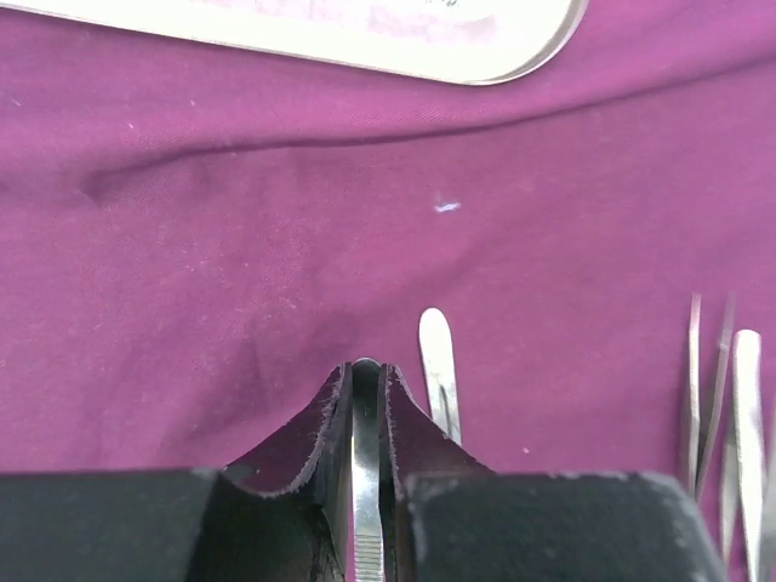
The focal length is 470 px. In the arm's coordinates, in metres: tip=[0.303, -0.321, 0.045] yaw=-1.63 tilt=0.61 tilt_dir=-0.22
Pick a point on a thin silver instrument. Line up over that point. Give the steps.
Thin silver instrument: at (434, 336)
Going straight down, the gripper lands at: (369, 369)
Error right in the picture ≈ 0.026 m
Error up in the picture ≈ 0.002 m
Picture right, in the arm's axes = (cos(yaw), sin(yaw)) = (cos(-1.63), sin(-1.63)) = (-0.059, -0.998)
Picture up, in the arm's axes = (-sin(yaw), cos(yaw)) = (0.998, -0.059)
Move = error right · picture right + error up · picture up = 0.026 · (-0.059, -0.998) + 0.002 · (0.998, -0.059) = (0.000, -0.026) m
Target = tip + move = (0.303, -0.321) + (0.000, -0.026) = (0.303, -0.347) m
Distance to move = √(0.000² + (-0.026)²) = 0.026 m
Already lined up (within 0.02 m)? 0.026 ≥ 0.02, so no
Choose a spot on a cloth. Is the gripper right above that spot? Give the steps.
Cloth: at (224, 224)
Going straight down, the gripper lands at: (369, 369)
Error right in the picture ≈ -0.047 m
Error up in the picture ≈ 0.043 m
Picture right, in the arm's axes = (cos(yaw), sin(yaw)) = (cos(-1.63), sin(-1.63)) = (-0.059, -0.998)
Picture up, in the arm's axes = (-sin(yaw), cos(yaw)) = (0.998, -0.059)
Move = error right · picture right + error up · picture up = -0.047 · (-0.059, -0.998) + 0.043 · (0.998, -0.059) = (0.046, 0.044) m
Target = tip + move = (0.303, -0.321) + (0.046, 0.044) = (0.349, -0.277) m
Distance to move = √(0.046² + 0.044²) = 0.064 m
Lined up (within 0.02 m)? 0.064 ≥ 0.02, so no
